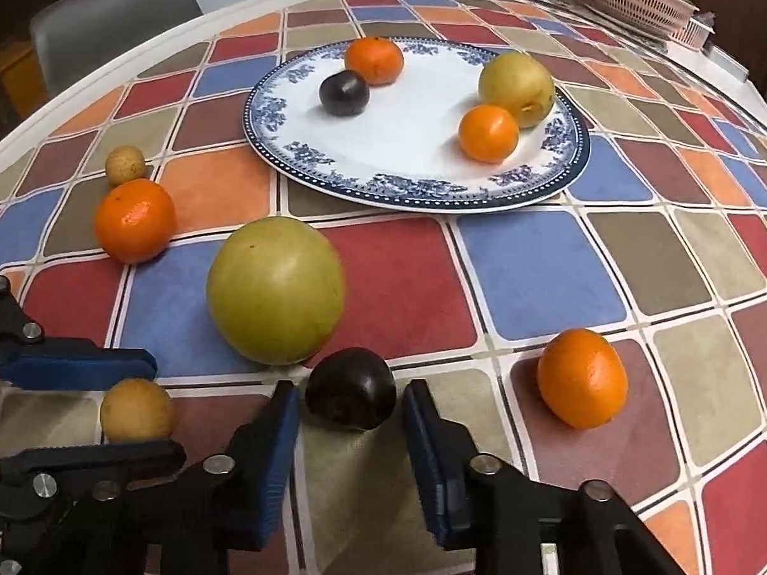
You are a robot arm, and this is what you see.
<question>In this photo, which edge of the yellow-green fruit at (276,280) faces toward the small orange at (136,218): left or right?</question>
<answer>left</answer>
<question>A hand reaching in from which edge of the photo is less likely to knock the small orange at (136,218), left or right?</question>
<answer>right</answer>
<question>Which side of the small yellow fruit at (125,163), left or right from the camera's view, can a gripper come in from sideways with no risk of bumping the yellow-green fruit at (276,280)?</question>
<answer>left</answer>
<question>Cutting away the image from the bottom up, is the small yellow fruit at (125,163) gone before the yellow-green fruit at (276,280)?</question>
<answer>no</answer>
